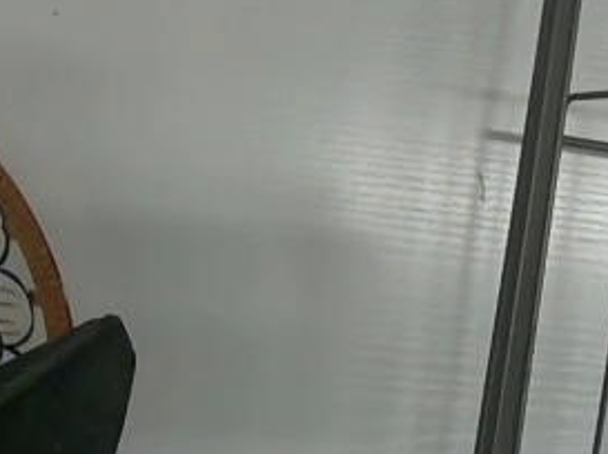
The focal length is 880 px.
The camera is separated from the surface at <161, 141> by 298mm.
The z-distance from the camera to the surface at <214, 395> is 304mm.
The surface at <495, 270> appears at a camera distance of 308mm.
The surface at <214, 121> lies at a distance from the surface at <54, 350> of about 179mm.
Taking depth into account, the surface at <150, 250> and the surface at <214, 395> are 54mm apart.
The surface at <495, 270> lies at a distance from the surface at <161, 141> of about 124mm.
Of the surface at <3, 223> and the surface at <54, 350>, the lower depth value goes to the surface at <54, 350>.
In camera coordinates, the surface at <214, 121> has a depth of 299mm.
